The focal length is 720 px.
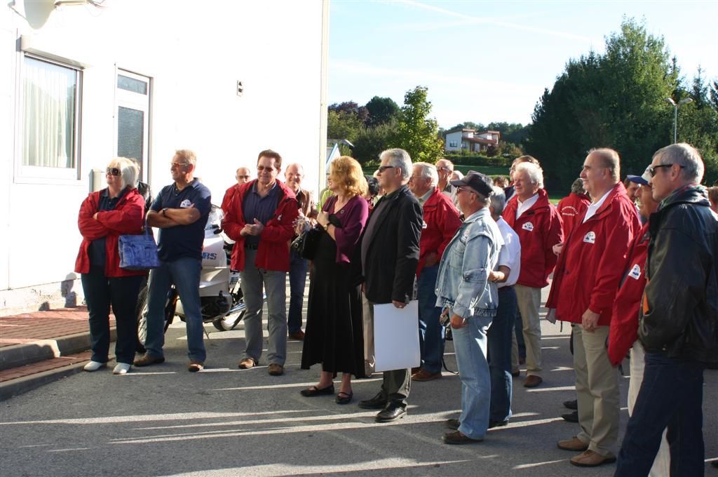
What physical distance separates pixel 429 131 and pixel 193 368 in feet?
140

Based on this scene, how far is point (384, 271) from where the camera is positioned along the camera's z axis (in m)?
5.70

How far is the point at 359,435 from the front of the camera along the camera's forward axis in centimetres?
529

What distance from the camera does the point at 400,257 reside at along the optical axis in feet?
18.4

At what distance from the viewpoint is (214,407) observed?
19.3ft

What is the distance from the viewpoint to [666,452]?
3986mm

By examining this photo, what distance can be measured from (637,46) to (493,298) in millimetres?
65248

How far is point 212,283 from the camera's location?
809 centimetres

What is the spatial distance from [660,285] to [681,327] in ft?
0.72

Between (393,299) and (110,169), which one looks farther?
(110,169)

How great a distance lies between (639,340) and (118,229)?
4.79 m

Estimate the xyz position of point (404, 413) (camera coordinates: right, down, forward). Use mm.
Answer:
(364, 1406, 5777)

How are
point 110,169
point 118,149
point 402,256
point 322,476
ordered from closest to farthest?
point 322,476
point 402,256
point 110,169
point 118,149

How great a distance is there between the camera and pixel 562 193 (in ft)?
206

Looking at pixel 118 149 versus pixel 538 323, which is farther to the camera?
pixel 118 149

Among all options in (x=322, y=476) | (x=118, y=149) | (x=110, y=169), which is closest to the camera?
(x=322, y=476)

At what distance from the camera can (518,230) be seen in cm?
714

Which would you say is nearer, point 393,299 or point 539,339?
point 393,299

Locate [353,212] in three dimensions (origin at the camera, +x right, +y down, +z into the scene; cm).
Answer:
(-5, -23, 617)

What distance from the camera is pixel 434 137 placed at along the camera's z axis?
4894cm

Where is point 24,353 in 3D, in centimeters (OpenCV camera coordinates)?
(-315, 109, 677)

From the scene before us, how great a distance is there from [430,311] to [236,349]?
2395 millimetres

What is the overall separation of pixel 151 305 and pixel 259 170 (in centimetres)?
178
